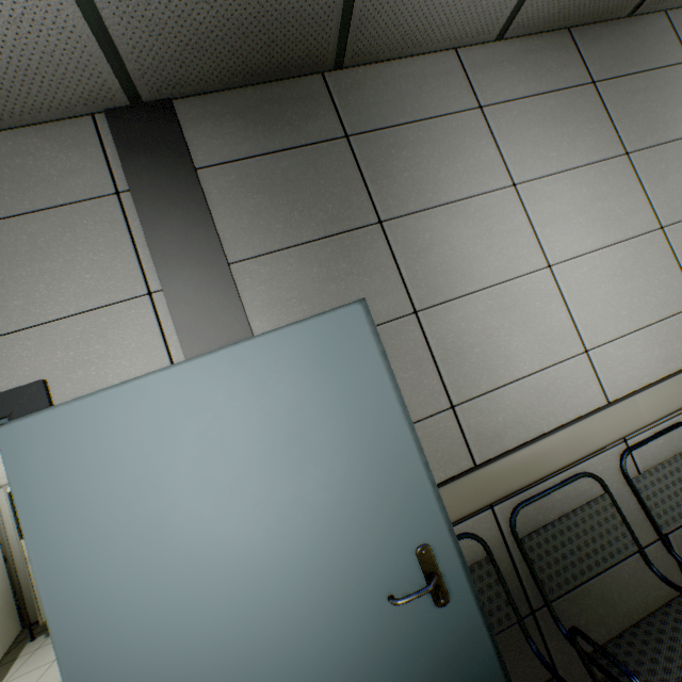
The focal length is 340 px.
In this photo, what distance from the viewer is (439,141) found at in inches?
72.5

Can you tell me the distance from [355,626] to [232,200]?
6.01 ft

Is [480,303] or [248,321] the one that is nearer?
[248,321]

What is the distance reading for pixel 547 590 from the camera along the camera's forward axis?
4.79 ft

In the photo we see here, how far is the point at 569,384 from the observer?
68.7 inches

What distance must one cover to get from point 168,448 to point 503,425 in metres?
1.48

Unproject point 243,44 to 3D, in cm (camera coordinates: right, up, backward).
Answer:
(-43, 129, -149)

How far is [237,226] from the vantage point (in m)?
1.59

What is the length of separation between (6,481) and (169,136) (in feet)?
22.4

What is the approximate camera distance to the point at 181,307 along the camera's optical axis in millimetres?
1471

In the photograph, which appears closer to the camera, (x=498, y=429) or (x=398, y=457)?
(x=398, y=457)

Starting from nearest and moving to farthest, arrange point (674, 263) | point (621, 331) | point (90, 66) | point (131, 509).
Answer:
point (131, 509), point (90, 66), point (621, 331), point (674, 263)

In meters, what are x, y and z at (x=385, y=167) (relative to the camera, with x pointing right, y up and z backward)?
(0.23, 0.90, -1.76)

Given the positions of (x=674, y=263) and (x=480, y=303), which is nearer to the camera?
(x=480, y=303)

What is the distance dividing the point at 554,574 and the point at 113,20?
2.81 metres

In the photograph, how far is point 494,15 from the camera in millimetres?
1810

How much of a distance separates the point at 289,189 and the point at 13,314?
1285 mm

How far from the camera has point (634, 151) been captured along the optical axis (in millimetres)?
2047

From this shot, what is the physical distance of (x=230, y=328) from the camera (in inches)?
58.7

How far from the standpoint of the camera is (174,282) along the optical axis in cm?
148

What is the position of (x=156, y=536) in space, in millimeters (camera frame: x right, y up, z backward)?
(-670, -709, -1236)

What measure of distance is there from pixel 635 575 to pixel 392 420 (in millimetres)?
1497

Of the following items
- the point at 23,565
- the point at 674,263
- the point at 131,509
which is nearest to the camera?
the point at 131,509
